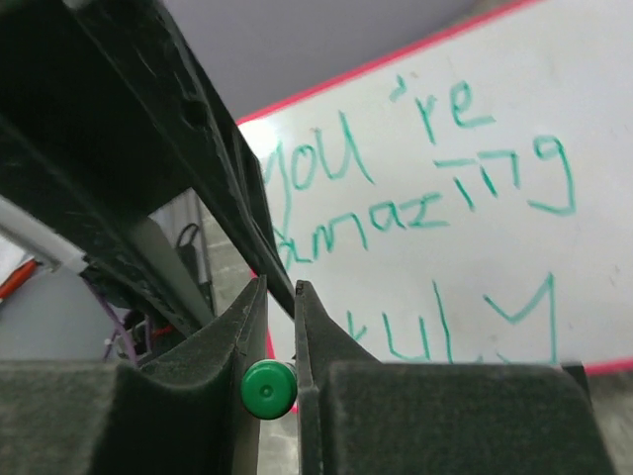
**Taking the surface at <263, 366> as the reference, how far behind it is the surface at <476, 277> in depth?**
0.247 metres

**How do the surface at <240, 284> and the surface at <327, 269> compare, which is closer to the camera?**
the surface at <327, 269>

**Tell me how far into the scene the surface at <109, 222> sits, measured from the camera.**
0.135 metres

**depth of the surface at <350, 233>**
0.369 metres

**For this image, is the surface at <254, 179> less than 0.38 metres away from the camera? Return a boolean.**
true

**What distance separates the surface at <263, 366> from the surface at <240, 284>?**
0.461 metres

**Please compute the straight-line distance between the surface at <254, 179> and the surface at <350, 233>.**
0.193 metres

